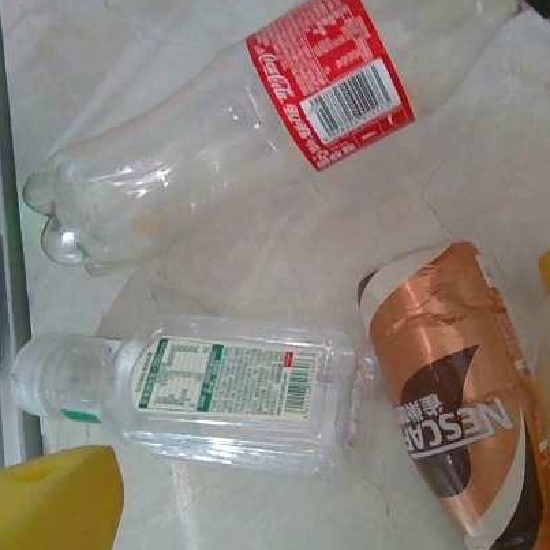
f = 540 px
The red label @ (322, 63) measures 45 mm across.
